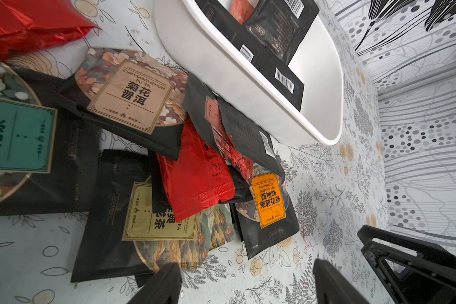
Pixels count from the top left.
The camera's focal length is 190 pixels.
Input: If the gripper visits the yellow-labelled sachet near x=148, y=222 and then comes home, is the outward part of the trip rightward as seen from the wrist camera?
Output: No.
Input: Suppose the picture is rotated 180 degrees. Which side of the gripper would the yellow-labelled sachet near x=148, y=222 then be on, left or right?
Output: Right.
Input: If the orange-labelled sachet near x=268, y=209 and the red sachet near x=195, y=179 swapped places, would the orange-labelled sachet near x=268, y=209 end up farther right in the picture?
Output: No.
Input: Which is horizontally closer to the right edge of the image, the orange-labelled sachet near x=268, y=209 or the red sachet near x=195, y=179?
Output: The orange-labelled sachet.
